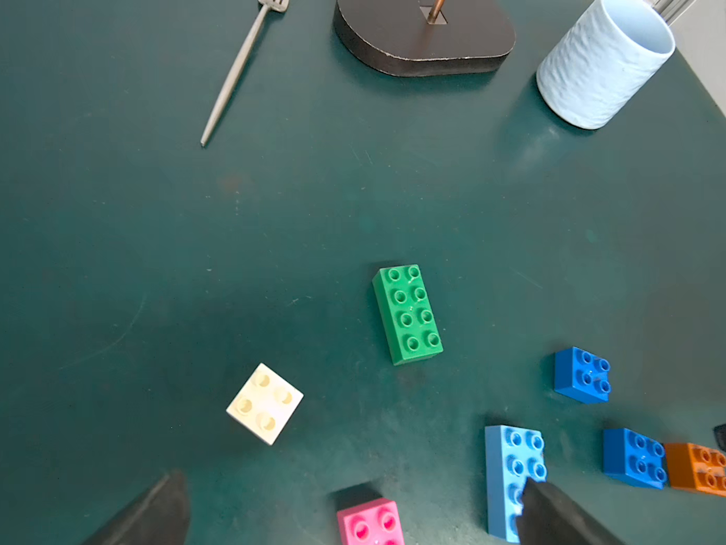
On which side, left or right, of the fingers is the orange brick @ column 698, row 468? right
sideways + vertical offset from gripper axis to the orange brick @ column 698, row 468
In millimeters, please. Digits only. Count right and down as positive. 252, 128
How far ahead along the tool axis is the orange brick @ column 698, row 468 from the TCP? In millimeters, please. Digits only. 115
